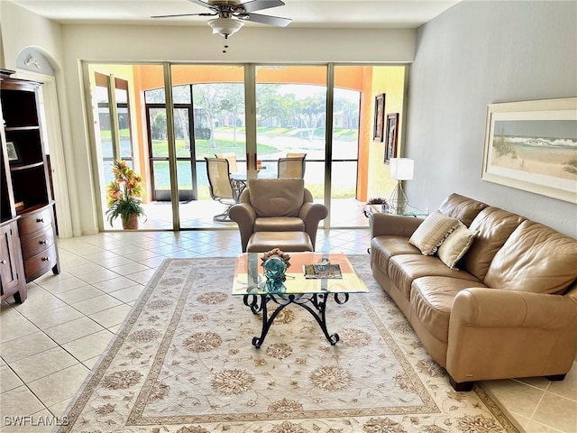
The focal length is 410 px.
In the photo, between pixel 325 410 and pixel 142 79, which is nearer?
pixel 325 410

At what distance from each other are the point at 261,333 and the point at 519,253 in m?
1.88

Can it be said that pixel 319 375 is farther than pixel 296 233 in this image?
No

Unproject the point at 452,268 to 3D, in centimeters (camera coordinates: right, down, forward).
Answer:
(126, 40, 317)

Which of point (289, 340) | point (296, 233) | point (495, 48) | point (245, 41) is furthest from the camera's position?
point (245, 41)

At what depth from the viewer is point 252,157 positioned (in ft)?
19.5

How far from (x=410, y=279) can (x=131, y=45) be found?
15.1ft

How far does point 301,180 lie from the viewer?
4.97 meters

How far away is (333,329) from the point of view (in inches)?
123

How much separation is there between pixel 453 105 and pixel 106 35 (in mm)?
4358

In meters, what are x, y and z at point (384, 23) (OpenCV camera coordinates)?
(1.21, -2.44, 5.21)

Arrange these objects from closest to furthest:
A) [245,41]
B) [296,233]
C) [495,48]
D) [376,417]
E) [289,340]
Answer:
[376,417] → [289,340] → [495,48] → [296,233] → [245,41]

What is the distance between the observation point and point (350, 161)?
6.47 meters

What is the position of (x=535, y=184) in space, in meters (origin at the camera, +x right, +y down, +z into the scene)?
(1.84, -0.24, 3.07)

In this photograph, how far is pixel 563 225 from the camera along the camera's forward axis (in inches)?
111

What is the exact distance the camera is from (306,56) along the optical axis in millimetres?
5535

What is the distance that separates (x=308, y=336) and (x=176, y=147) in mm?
3849

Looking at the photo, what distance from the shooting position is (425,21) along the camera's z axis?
199 inches

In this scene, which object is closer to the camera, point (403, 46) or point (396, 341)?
point (396, 341)

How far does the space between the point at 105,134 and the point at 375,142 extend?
4249mm

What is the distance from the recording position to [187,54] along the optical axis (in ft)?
17.8

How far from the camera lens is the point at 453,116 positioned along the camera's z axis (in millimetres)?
4434

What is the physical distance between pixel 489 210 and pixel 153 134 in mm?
4677
